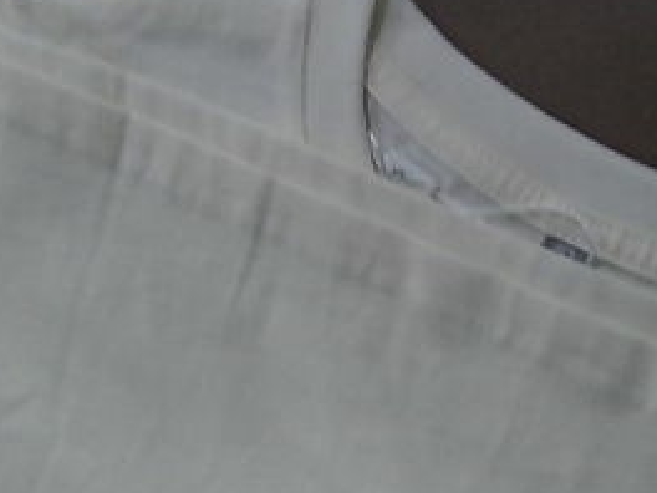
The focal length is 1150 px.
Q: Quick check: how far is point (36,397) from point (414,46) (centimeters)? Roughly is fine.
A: 16 centimetres
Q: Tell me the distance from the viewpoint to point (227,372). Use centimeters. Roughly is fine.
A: 35 centimetres
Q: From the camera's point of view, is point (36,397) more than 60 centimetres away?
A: no
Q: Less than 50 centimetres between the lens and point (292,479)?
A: yes
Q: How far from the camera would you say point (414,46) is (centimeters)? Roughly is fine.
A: 33 centimetres
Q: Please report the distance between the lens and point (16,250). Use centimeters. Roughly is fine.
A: 38 centimetres
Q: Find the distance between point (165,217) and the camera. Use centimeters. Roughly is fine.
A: 36 centimetres
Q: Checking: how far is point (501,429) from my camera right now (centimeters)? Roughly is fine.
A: 32 centimetres
